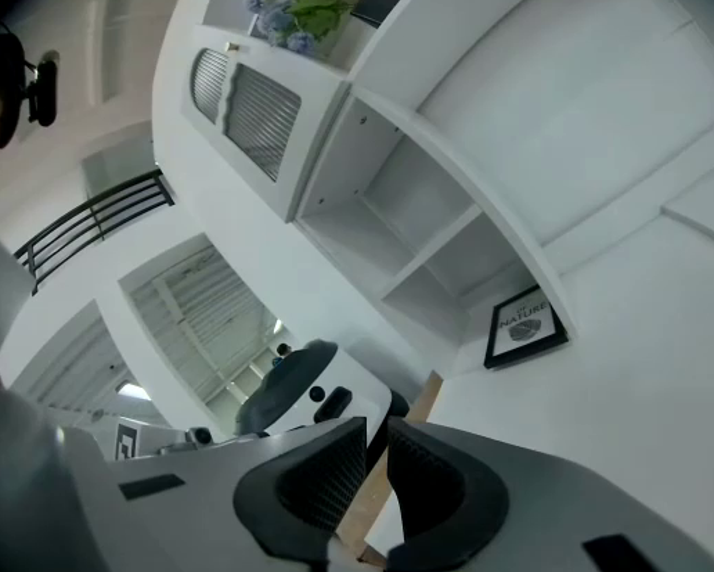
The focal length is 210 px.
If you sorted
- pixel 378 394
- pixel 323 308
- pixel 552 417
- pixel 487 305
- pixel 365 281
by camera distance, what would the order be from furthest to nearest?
1. pixel 323 308
2. pixel 378 394
3. pixel 487 305
4. pixel 365 281
5. pixel 552 417

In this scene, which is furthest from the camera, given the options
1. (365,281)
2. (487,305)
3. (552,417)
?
(487,305)

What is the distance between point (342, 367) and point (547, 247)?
2.413 ft

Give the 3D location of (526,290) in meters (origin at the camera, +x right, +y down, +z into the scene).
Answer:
(0.390, -0.001, 0.395)

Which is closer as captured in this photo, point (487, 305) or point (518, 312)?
point (518, 312)

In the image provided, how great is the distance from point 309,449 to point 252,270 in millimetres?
1510

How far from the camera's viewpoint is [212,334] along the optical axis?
334.4 centimetres

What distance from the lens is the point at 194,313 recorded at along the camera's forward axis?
8.458 feet

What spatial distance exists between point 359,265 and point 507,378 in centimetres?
37.0

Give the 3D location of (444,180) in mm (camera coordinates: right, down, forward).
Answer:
(205, -261, 462)

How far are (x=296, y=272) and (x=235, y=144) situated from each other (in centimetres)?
68.9

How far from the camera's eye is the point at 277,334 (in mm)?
6085

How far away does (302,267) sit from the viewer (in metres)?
1.027

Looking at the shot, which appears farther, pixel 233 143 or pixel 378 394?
pixel 378 394

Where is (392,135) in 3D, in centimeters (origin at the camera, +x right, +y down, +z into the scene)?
(7.0, -34.2, 42.3)

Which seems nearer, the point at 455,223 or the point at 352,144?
the point at 455,223

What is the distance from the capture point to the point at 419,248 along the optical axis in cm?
59.2

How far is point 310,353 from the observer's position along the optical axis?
736mm

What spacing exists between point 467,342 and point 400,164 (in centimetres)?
49.1

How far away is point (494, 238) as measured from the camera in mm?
445

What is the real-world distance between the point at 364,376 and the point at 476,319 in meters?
0.484

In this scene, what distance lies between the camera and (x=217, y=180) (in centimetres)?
112.8

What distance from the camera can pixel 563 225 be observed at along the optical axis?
33.1 centimetres
